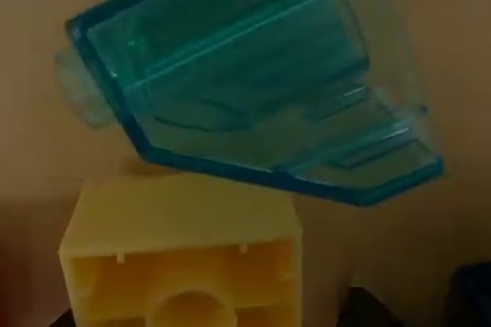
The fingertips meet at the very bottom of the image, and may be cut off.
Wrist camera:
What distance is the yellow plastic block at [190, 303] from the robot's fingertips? ~1.0 inches
